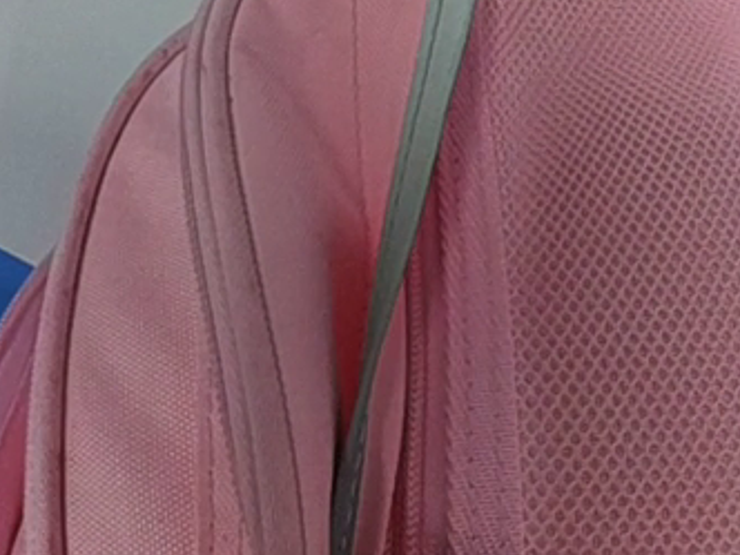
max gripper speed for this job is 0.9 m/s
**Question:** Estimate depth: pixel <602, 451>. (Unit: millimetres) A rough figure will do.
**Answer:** Pixel <602, 451> sits about 152 millimeters away.

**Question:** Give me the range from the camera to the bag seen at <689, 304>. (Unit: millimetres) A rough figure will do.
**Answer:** The bag seen at <689, 304> sits about 159 millimeters away.

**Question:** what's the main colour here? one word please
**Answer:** pink

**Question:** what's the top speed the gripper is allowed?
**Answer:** 0.9 m/s

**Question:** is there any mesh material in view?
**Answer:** yes, there's mesh on the right side.

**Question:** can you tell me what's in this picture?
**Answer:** it's a close-up of a pink fabric bag with mesh on the right side, piped seams and a grey-green strip running down the middle.

